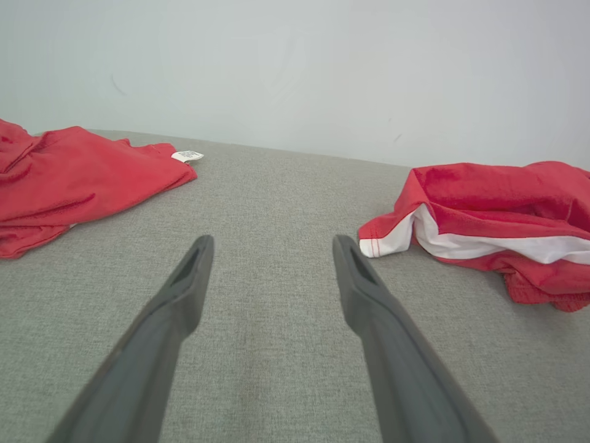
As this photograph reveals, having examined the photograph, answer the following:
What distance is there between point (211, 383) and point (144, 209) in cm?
16.9

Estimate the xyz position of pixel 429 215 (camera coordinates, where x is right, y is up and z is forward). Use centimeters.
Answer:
(11.3, 0.5, 26.4)

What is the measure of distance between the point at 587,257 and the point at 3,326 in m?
0.412

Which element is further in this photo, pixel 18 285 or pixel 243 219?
pixel 243 219

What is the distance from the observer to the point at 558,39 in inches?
22.36

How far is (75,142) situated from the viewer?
261 mm

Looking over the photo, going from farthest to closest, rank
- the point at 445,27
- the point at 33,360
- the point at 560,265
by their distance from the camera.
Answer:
the point at 445,27
the point at 560,265
the point at 33,360

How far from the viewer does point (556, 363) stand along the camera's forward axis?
0.795ft

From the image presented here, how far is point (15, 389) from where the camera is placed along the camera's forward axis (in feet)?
0.489

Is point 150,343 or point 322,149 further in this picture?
point 322,149

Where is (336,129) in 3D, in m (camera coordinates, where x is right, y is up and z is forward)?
(0.083, 0.190, 0.619)

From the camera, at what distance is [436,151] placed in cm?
67.7

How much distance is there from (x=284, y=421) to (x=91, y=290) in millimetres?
155

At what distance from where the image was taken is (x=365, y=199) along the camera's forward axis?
35.7 centimetres

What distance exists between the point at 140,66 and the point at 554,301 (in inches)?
25.66

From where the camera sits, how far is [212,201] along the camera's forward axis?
297 mm

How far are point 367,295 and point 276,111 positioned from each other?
1.825 ft

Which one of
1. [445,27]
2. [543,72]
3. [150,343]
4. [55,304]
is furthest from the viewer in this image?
[543,72]

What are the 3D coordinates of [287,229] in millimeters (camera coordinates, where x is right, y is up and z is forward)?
(-8, -7, 285)

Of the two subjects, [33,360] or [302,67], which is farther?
[302,67]

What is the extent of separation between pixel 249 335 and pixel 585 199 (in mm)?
290

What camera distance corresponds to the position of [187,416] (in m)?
0.163

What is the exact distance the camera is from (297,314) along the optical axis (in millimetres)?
219
